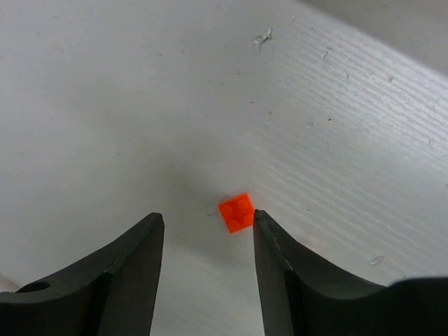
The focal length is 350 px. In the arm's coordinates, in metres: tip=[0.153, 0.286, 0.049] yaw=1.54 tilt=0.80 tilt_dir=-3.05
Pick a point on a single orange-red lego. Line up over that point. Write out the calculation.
Single orange-red lego: pixel (236, 213)
Going straight down, the gripper lands at: (217, 207)
Error right in the image ~ 0.009 m
Error up in the image ~ -0.003 m
Image right, in the arm's axes = (cos(yaw), sin(yaw)) = (cos(1.54), sin(1.54)) = (0.031, 1.000)
Image up, in the arm's axes = (-sin(yaw), cos(yaw)) = (-1.000, 0.031)
Move = error right * image right + error up * image up = 0.009 * (0.031, 1.000) + (-0.003) * (-1.000, 0.031) = (0.003, 0.009) m
Goal = tip + move = (0.153, 0.286) + (0.003, 0.009) = (0.156, 0.295) m
Length of the move = sqrt(0.003**2 + 0.009**2) = 0.009 m
Lined up already (within 0.02 m)? 0.009 < 0.02, so yes
